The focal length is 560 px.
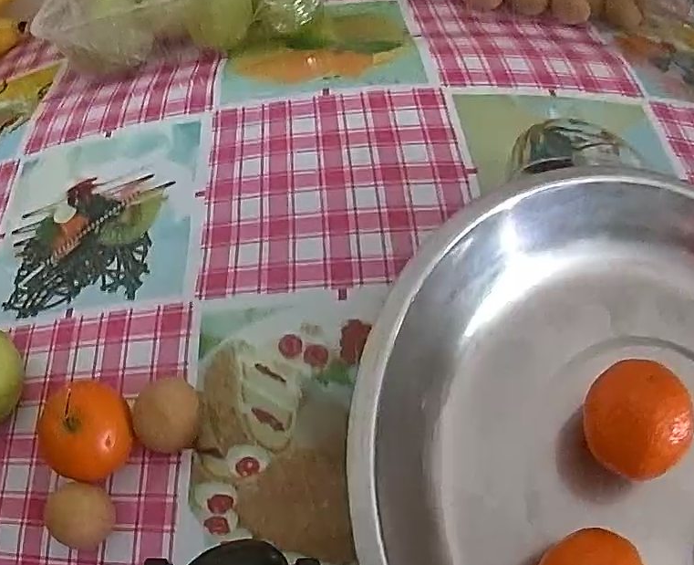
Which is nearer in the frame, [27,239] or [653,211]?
[653,211]

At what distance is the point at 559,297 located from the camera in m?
0.218

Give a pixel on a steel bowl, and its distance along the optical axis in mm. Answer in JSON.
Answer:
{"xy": [411, 371], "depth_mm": 185}

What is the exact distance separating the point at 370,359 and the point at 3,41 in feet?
1.439

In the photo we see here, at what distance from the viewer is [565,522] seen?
17.2cm

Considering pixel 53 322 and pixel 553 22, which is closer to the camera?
pixel 53 322

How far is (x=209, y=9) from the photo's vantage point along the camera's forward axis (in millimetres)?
300

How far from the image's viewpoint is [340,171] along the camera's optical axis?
0.871 ft

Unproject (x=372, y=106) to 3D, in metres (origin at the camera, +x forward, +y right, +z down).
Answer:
(0.289, 0.017, -0.094)

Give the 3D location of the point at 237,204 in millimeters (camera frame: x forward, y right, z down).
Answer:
(260, -50, -38)

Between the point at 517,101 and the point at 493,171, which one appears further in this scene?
the point at 517,101

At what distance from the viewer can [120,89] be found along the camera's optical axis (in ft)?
1.080

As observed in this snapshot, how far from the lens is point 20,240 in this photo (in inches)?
10.49

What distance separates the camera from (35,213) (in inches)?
10.86

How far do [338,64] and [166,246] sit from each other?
150 millimetres

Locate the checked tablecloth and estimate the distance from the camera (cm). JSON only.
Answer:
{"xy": [302, 171], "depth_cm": 26.7}

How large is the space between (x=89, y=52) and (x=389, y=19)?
191 mm

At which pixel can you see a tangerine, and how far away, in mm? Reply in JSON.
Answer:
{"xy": [638, 420], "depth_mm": 156}

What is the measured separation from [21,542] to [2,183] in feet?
0.730

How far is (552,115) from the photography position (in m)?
0.281
